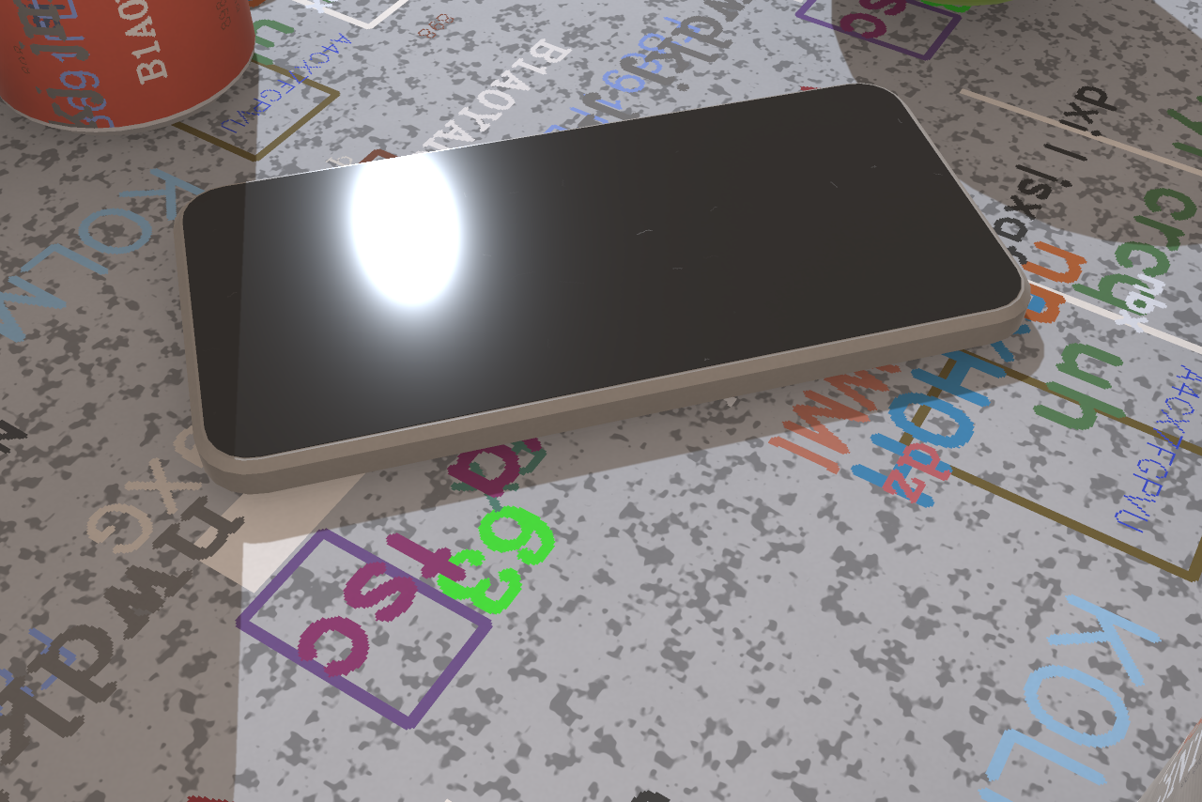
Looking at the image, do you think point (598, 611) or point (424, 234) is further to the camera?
point (424, 234)

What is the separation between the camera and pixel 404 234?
232 millimetres

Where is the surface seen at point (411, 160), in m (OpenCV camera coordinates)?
(-0.035, -0.045, 0.245)

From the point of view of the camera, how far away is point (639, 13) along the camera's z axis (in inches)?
11.48

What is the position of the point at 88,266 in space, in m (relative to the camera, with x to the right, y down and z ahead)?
(-0.092, -0.024, 0.237)

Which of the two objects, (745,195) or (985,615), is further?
(745,195)

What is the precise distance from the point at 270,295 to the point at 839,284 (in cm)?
9.6

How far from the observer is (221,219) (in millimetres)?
234

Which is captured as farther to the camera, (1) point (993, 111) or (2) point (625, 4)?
(2) point (625, 4)

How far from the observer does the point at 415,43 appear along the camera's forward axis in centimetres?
28.3

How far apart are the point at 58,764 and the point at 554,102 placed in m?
0.158

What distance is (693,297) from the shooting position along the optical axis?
222 millimetres

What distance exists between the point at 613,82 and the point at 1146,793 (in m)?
0.190

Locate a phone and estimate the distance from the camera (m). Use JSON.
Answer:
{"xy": [574, 282], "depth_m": 0.224}

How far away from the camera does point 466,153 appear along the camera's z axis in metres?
0.246

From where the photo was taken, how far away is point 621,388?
0.209m

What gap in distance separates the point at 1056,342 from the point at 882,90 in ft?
0.214

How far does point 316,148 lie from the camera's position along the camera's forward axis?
0.260 metres
